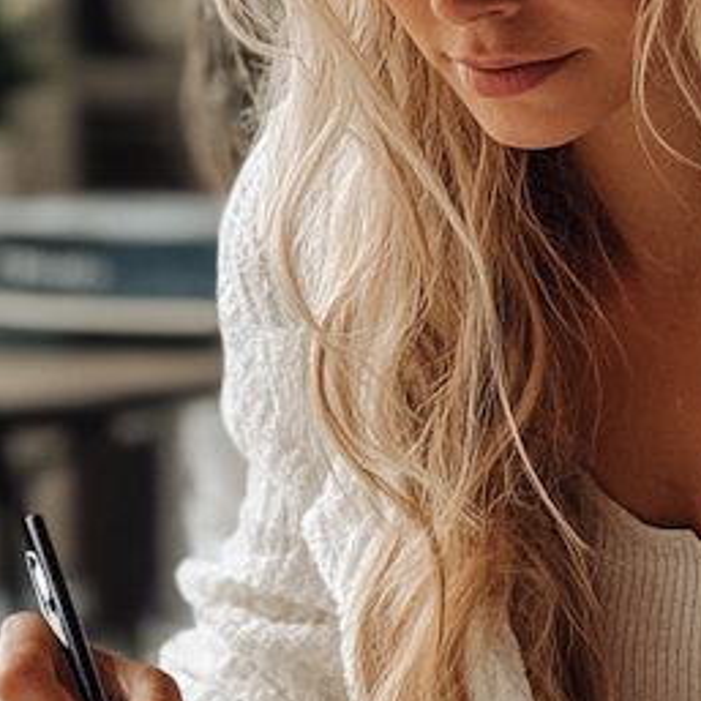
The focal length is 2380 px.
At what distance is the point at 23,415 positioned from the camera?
7.19 feet

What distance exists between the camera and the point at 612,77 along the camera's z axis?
111cm

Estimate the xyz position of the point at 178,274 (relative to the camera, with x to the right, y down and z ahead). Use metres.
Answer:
(-0.17, -0.08, 2.42)

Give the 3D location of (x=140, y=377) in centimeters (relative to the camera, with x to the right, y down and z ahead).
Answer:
(-20, 3, 228)

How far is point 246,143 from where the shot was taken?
1.62 meters

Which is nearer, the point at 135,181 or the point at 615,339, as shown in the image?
the point at 615,339

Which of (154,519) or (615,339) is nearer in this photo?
(615,339)

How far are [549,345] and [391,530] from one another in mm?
137

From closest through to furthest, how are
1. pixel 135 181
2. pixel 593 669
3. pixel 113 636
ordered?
1. pixel 593 669
2. pixel 113 636
3. pixel 135 181

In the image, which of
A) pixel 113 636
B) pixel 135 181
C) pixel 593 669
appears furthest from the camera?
pixel 135 181

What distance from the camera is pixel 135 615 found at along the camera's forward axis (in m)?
3.46

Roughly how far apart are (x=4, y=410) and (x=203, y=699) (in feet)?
3.39

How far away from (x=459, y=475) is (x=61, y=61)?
8.84 feet

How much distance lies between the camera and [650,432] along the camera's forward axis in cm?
128

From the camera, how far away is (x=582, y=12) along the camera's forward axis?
3.56ft

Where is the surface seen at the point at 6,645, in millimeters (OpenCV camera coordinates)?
(-140, 120, 986)

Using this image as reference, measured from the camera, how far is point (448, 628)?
1.20m

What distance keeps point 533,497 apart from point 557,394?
0.06m

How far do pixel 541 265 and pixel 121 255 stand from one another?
3.88ft

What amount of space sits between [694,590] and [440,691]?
0.15 metres

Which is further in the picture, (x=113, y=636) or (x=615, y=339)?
(x=113, y=636)

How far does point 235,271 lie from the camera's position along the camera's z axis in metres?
1.34

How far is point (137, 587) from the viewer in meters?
3.59
